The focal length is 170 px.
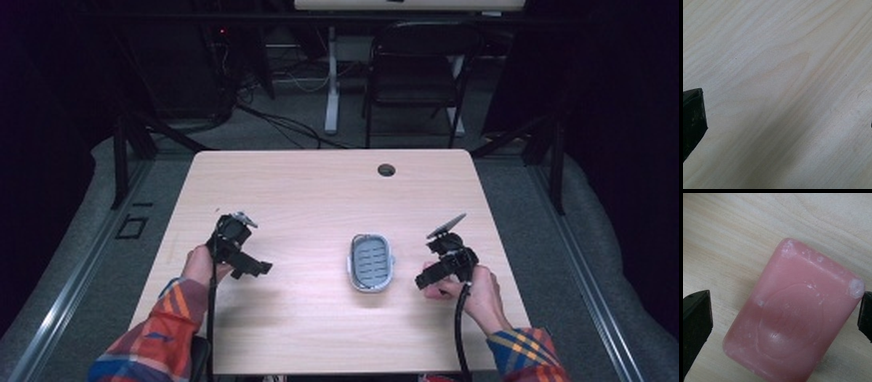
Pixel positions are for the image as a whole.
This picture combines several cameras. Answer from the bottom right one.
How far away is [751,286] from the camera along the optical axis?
12.0 cm

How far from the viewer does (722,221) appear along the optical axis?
4.61 inches

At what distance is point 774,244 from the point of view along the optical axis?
117mm

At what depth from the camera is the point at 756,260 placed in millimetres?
118

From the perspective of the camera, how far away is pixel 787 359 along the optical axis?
0.091m

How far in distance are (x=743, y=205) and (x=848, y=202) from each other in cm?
7.0

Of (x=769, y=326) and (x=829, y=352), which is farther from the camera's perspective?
(x=829, y=352)

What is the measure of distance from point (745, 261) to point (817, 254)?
0.170 feet

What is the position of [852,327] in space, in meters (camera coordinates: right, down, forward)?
(0.051, 0.027, 0.118)

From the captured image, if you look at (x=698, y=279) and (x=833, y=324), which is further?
(x=698, y=279)

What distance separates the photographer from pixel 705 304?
8.3 centimetres

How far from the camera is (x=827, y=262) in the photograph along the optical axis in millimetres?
89

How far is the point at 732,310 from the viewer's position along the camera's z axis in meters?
0.121

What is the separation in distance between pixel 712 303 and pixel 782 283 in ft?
0.200

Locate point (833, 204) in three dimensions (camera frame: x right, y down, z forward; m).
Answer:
(0.036, -0.054, 0.113)

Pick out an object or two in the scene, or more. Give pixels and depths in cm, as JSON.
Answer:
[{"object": "soap", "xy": [796, 331], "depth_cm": 9.0}]

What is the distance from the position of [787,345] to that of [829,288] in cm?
3.7
